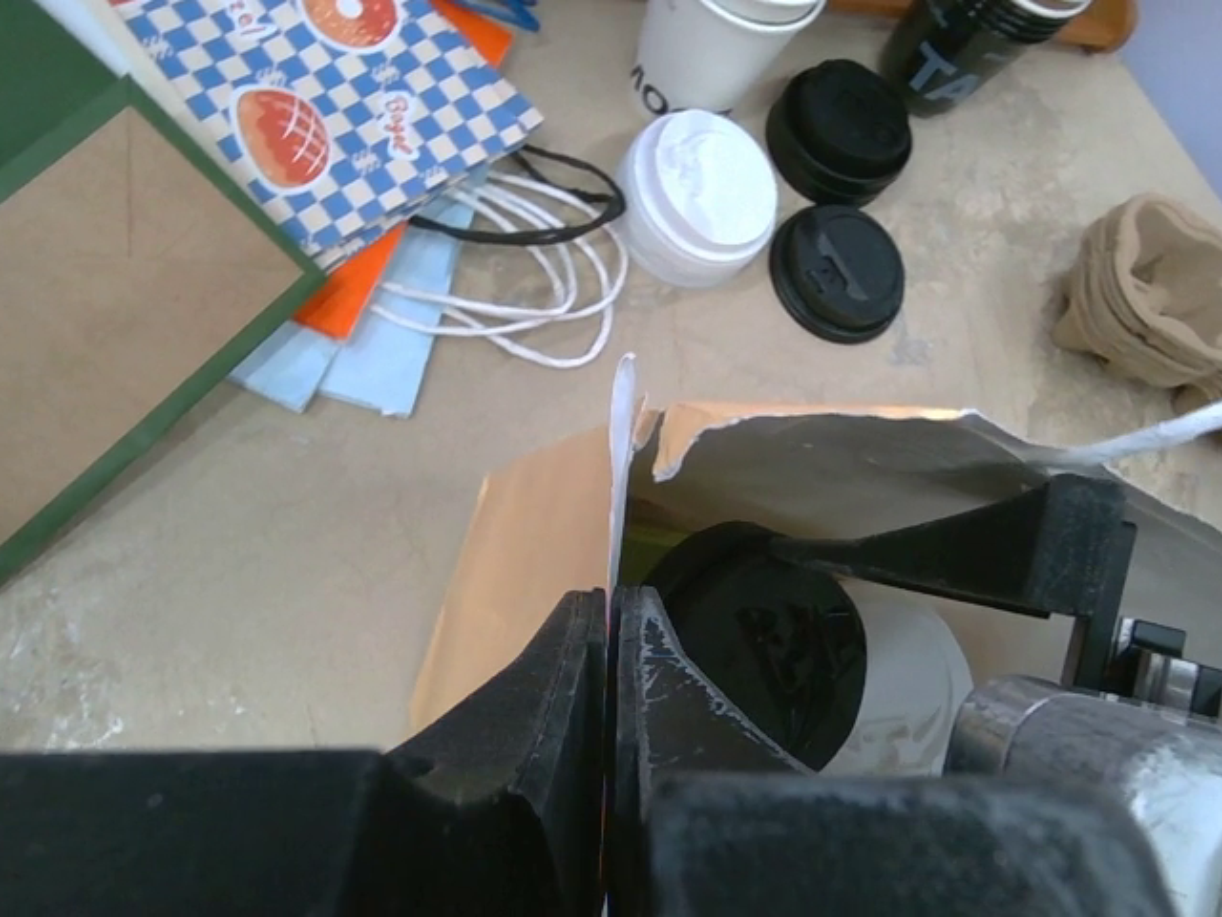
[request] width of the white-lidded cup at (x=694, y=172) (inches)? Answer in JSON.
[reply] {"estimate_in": 3.8}
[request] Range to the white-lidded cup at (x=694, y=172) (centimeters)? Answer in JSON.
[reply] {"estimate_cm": 43.5}
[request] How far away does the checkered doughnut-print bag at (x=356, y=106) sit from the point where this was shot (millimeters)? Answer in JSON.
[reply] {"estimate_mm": 392}
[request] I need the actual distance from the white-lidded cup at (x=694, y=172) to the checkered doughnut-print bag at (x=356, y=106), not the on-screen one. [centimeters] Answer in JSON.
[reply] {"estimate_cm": 17.1}
